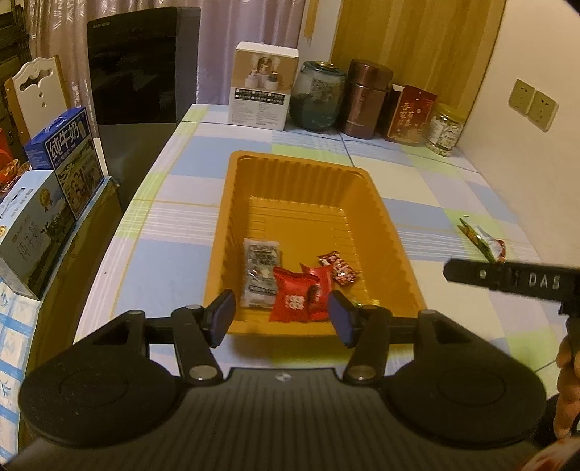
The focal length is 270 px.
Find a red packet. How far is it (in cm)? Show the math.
Position in the image: (297, 288)
Endpoints: (276, 294), (313, 297)
Size in the image = sqrt((313 - 276)**2 + (297 - 294)**2) = 37 px
Actual size ~ 3.7 cm
Distance = focal length * actual size / size in the image = 270 * 3.7 / 37 = 27.0 cm
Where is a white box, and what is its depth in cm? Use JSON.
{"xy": [264, 69], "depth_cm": 49.4}
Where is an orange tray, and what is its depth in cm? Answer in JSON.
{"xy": [313, 207], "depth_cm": 42.4}
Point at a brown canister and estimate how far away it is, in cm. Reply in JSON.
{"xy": [369, 80], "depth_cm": 54.9}
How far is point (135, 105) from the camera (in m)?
0.70
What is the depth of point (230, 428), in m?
0.04
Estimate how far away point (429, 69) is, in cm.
59.3
